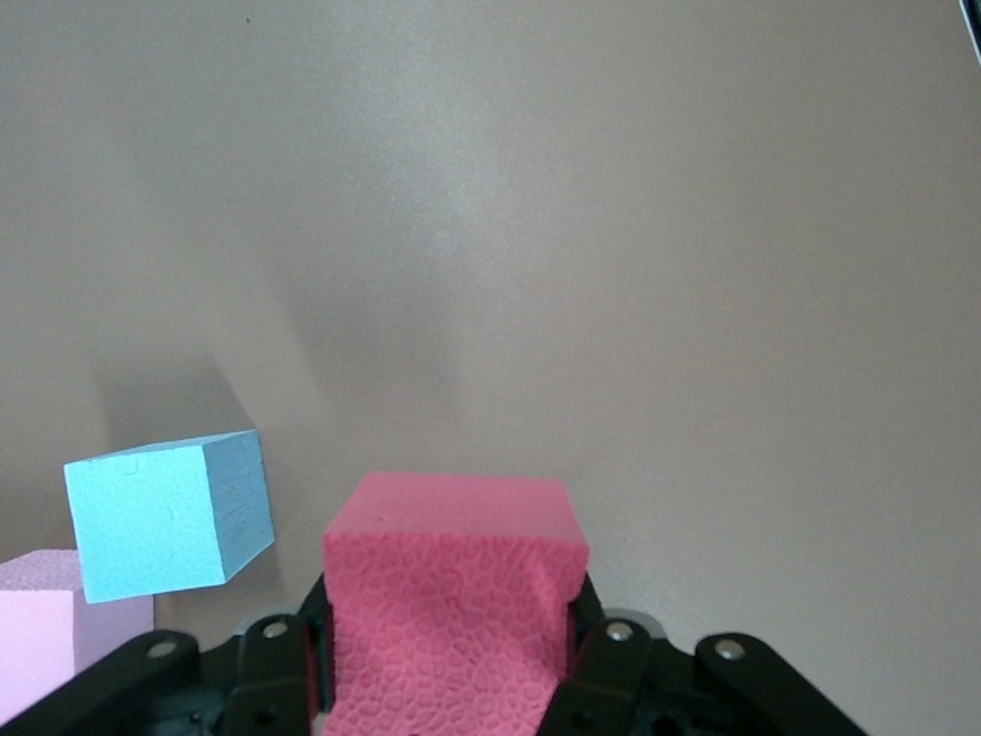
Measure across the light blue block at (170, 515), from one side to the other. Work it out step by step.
Physical span ≈ 6.3 cm
Opposite edges: (159, 443), (183, 590)
Span in the image = sqrt((183 - 159)^2 + (590 - 443)^2) = 149 px
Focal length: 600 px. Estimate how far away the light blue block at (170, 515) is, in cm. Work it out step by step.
Distance = focal length * physical span / span in the image = 600 * 6.3 / 149 = 25.4 cm
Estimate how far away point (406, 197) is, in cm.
30.3
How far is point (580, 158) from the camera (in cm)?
30.3
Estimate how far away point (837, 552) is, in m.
0.314
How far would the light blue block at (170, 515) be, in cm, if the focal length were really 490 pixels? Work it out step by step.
Distance = focal length * physical span / span in the image = 490 * 6.3 / 149 = 20.7 cm
